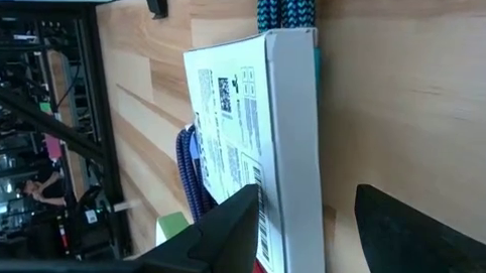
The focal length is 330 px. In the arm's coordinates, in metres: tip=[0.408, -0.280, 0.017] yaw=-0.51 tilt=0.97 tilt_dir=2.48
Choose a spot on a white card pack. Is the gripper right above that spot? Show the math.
White card pack: at (256, 150)
Where the gripper would land: (309, 200)
Offset right in the image ≈ -0.011 m
Offset up in the image ≈ 0.017 m
Image right, in the arm's axes = (cos(yaw), sin(yaw)) = (cos(-0.51), sin(-0.51)) = (0.873, -0.488)
Image up, in the arm's axes = (-sin(yaw), cos(yaw)) = (0.488, 0.873)
Move = offset right · image right + offset up · image up = -0.011 · (0.873, -0.488) + 0.017 · (0.488, 0.873) = (-0.001, 0.020) m
New position = tip + move = (0.408, -0.280) + (-0.001, 0.020) = (0.407, -0.260) m
Length of the move = √((-0.001)² + 0.020²) = 0.02002 m
Lined up (within 0.02 m)? 0.02002 ≥ 0.02, so no
